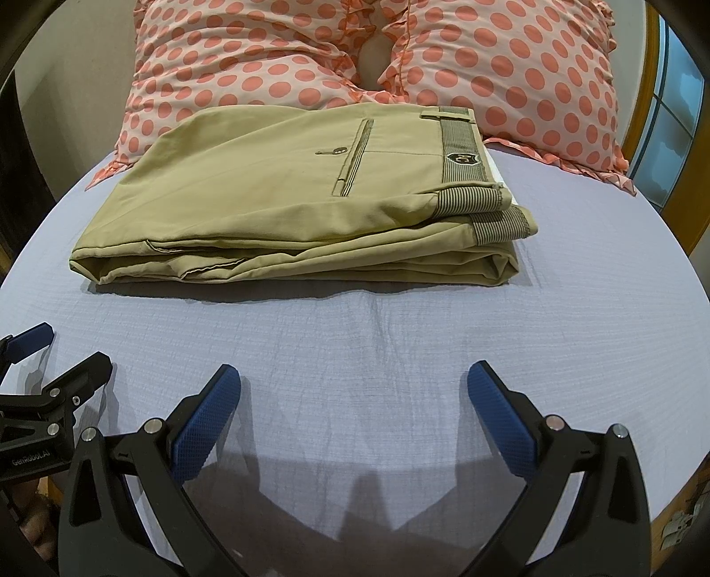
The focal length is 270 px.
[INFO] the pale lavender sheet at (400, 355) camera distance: 12.3 cm
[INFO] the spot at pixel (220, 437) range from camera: 9.8 cm
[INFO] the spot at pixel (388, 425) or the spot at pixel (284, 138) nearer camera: The spot at pixel (388, 425)
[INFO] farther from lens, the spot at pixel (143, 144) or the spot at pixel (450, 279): The spot at pixel (143, 144)
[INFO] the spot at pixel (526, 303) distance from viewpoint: 13.8 cm
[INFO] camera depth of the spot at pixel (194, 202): 15.0 cm
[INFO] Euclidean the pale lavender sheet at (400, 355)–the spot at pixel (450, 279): 5.4 cm
